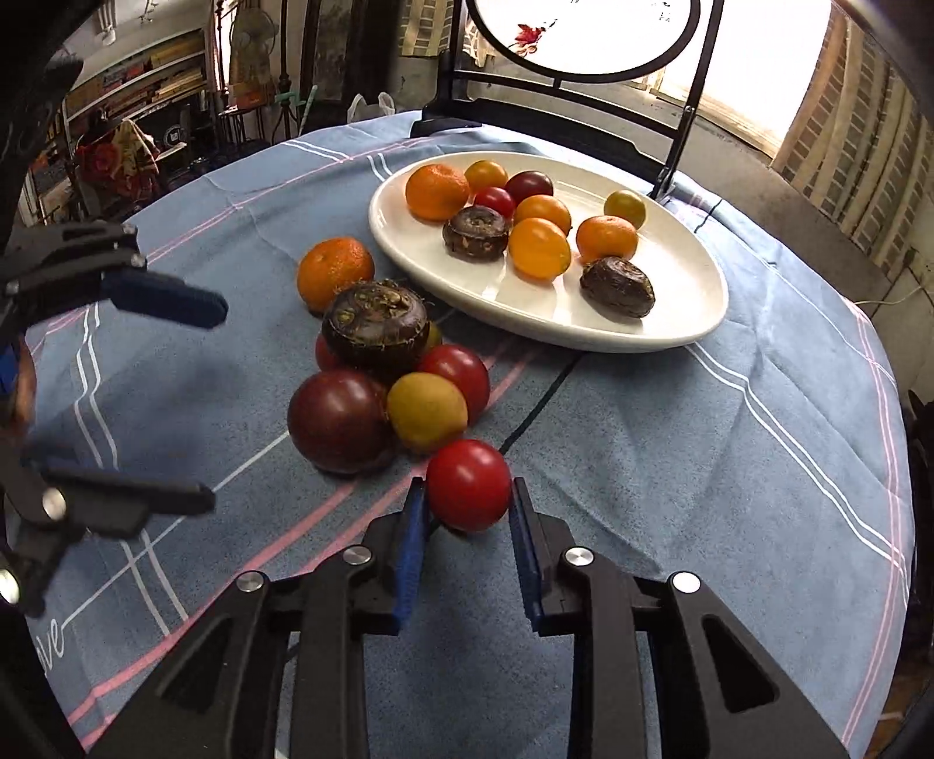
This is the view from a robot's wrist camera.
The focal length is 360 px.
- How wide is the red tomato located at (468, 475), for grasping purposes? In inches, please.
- 1.1 in
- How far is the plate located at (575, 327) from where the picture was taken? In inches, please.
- 5.7 in
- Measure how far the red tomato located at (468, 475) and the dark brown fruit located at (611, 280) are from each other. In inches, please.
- 5.6 in
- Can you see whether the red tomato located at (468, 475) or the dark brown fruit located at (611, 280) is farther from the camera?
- The dark brown fruit
